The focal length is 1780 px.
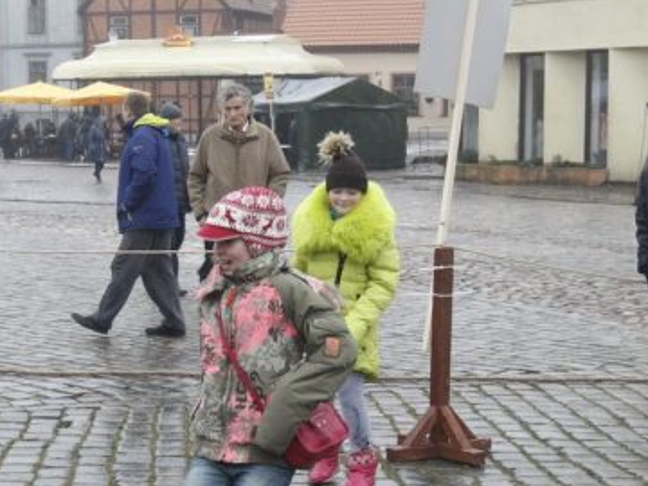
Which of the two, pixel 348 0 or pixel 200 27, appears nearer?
pixel 348 0

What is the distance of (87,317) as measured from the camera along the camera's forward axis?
12.9m

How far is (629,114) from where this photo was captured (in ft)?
127

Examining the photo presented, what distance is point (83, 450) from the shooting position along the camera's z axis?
8.58m

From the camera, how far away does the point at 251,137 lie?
12.2 metres

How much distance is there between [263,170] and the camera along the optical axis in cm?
1214

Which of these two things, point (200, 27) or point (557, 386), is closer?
point (557, 386)

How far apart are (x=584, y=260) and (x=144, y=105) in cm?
840

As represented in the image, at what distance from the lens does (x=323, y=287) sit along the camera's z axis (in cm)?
521

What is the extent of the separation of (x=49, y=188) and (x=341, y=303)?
32.4 m

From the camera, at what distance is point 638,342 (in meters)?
13.0

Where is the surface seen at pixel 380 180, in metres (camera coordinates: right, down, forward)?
(1.33, -1.46, 42.14)

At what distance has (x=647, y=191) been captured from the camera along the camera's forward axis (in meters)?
9.36

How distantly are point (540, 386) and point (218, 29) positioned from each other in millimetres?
64521

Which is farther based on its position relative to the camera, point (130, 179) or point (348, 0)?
point (348, 0)

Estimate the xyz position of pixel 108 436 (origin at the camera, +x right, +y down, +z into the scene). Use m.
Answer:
(-1.09, 0.98, 8.97)

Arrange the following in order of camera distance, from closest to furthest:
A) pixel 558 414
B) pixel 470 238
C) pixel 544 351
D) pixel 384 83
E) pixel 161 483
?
pixel 161 483
pixel 558 414
pixel 544 351
pixel 470 238
pixel 384 83

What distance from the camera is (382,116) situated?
47096 millimetres

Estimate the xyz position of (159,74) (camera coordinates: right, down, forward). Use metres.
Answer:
(-3.78, -3.86, 40.87)

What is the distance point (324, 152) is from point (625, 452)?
7.02 feet

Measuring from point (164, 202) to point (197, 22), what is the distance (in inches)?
2463

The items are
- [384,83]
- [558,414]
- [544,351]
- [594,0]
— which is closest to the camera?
[558,414]

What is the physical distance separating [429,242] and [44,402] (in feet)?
42.5
